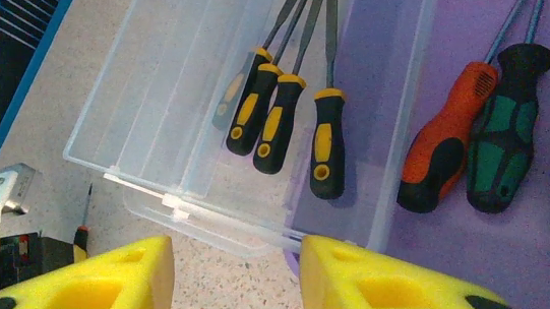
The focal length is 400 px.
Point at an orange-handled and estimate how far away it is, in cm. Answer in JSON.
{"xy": [435, 163], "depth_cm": 22.5}
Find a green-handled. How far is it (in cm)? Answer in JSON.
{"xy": [500, 152], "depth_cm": 20.9}
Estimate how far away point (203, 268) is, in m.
0.323
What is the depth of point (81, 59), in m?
0.607
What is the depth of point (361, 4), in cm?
25.4
